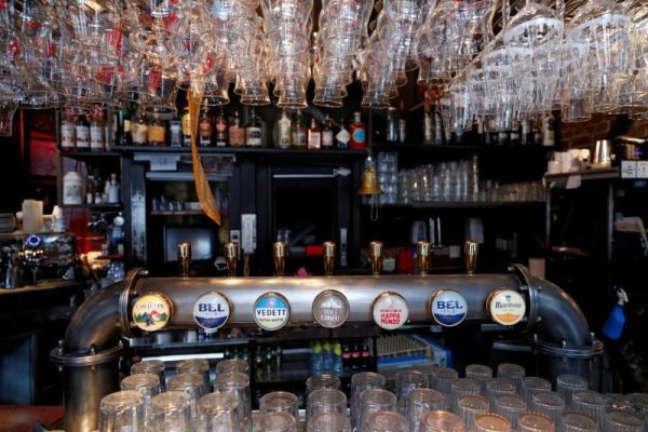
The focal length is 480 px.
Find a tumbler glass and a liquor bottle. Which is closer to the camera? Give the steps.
Tumbler glass: pixel (375, 403), depth ≈ 90.9 cm
Liquor bottle: pixel (204, 125), depth ≈ 261.1 cm
Comparison: 90.9 < 261.1
Closer: tumbler glass
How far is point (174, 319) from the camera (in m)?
1.055
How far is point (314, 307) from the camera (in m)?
1.057
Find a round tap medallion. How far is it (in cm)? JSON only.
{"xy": [152, 311], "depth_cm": 102.6}
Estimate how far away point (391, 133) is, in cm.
289.4
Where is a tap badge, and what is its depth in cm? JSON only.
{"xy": [507, 307], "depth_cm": 107.5}
